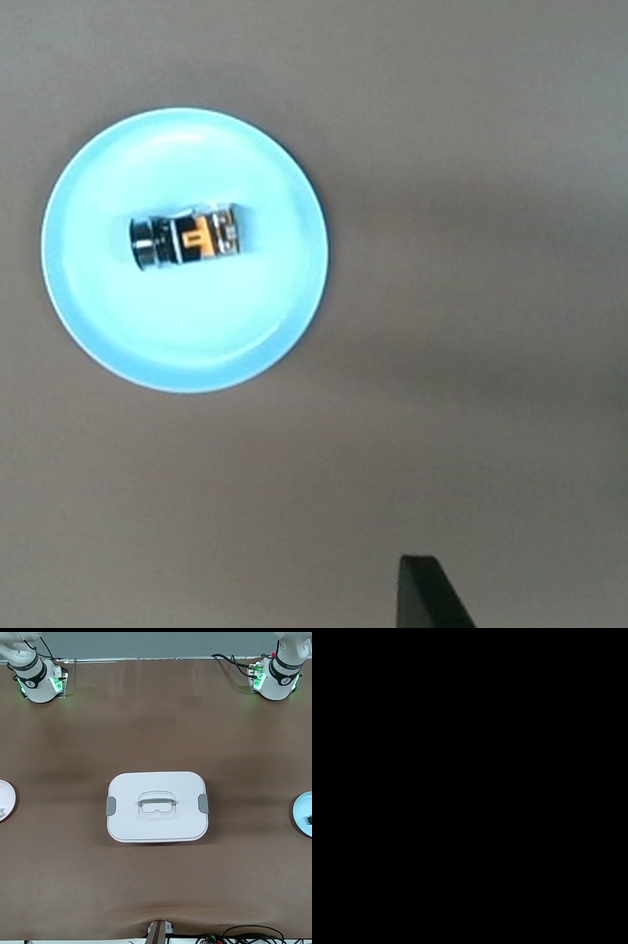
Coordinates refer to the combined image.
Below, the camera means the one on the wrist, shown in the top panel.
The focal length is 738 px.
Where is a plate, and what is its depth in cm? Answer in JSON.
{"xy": [184, 343], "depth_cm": 50.7}
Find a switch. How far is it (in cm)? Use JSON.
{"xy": [184, 237], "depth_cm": 45.8}
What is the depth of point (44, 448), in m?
0.536
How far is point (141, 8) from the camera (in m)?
0.455
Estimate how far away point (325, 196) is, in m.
0.481
